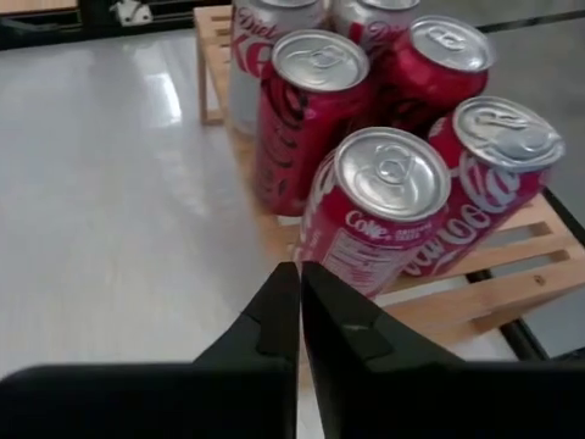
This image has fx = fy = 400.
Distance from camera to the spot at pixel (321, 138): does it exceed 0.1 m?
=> Yes
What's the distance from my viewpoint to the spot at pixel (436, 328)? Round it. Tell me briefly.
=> It's 0.29 m away.
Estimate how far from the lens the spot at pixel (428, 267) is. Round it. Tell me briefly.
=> Its depth is about 0.28 m.
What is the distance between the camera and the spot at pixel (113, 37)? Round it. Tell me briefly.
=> Maybe 0.66 m.
